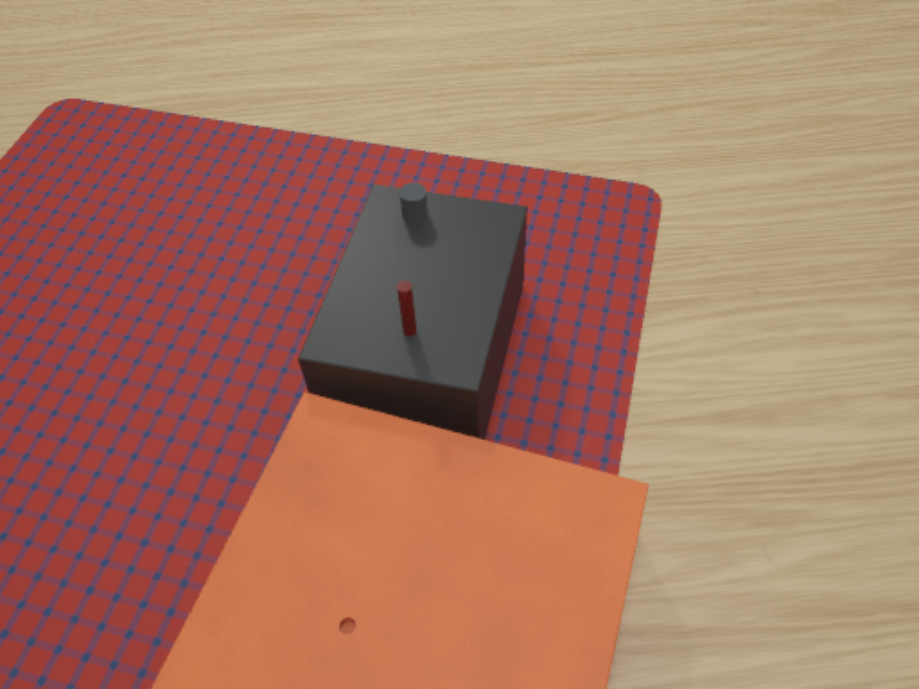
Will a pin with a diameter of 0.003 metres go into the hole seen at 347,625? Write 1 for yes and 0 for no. 1
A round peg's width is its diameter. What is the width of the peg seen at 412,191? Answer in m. 0.010
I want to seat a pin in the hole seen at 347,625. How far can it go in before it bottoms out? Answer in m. 0.004
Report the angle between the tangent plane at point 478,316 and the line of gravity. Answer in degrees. 90
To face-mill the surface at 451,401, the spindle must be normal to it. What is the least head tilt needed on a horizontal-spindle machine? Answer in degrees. 0
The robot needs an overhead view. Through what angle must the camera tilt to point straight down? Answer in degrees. 37
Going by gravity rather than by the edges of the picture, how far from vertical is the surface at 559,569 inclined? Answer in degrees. 90
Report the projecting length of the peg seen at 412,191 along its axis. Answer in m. 0.012
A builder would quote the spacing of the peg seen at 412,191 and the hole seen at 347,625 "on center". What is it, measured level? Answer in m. 0.156
